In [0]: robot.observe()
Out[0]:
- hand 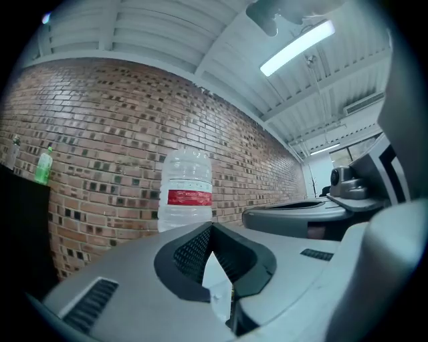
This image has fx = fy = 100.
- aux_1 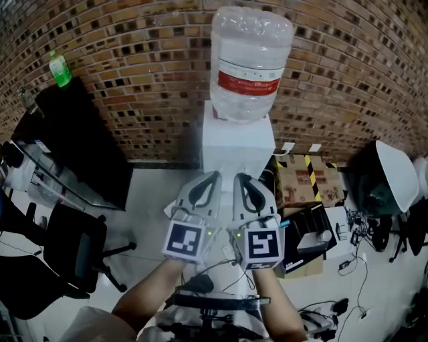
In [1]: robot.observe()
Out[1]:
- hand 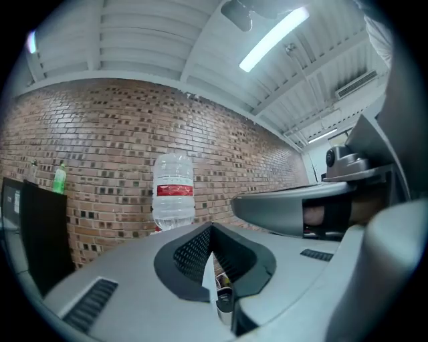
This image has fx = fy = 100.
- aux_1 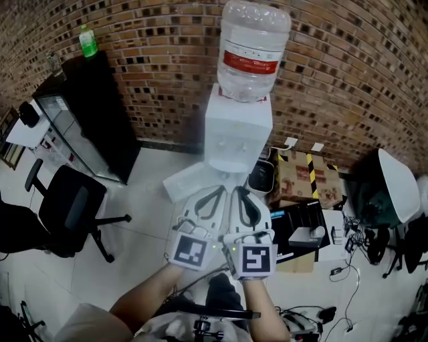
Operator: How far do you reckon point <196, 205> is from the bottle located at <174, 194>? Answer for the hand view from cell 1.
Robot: Somewhere around 39.3 cm.
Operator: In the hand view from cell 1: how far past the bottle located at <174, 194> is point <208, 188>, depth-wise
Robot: It's 47.2 cm deeper.
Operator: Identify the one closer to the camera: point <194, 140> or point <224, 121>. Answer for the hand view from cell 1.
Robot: It's point <194, 140>.
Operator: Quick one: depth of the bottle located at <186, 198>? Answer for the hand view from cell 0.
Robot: 35.9 cm.
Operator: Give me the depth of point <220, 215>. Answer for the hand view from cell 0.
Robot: Approximately 75.8 cm.
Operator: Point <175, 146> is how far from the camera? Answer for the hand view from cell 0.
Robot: Looks like 76.4 cm.
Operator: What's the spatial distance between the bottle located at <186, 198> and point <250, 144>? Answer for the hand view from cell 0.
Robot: Around 141.0 cm, point to point.
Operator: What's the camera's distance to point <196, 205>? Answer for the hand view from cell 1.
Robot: The depth is 82.7 cm.
